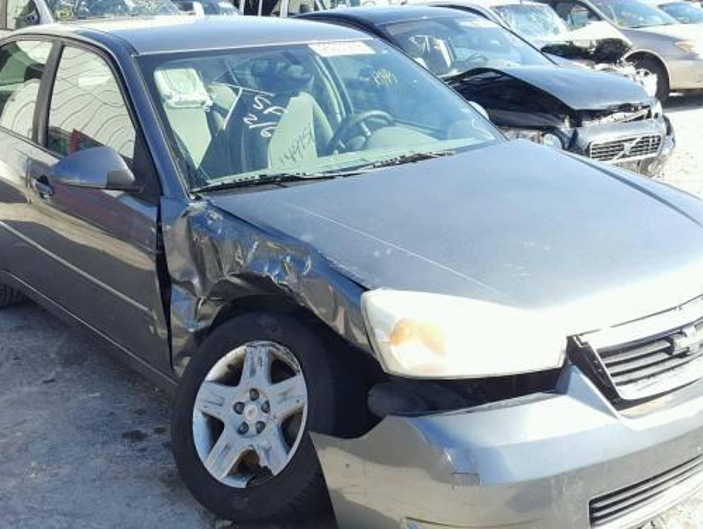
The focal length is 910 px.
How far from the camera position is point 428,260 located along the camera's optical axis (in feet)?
9.02

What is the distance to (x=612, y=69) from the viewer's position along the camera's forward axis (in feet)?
32.6

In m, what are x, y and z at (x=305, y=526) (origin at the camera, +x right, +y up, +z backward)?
(-0.16, -0.90, -3.11)

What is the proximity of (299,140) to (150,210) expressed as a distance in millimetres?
679

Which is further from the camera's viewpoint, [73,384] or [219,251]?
[73,384]

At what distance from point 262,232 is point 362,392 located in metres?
0.65

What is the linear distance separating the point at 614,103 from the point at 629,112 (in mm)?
179

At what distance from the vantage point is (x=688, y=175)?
27.8 ft

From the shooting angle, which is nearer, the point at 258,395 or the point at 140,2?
the point at 258,395

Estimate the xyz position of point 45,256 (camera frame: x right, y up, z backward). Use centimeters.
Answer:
(-146, 4, -435)

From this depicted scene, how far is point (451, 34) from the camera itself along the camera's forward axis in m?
8.23

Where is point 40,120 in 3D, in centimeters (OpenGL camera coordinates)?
(-147, 68, -430)

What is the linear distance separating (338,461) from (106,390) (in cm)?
207

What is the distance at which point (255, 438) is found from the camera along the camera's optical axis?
2.95 metres

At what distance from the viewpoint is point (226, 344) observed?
3051 millimetres

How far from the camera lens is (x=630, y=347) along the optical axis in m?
2.56

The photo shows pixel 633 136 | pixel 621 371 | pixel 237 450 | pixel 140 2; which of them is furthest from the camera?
pixel 140 2

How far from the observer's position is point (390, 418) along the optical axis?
246 centimetres

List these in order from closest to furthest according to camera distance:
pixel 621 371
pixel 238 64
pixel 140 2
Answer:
pixel 621 371
pixel 238 64
pixel 140 2

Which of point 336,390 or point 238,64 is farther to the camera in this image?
point 238,64

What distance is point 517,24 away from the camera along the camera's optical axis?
1152 cm

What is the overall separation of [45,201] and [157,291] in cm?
106

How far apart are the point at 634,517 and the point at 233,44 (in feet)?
8.21
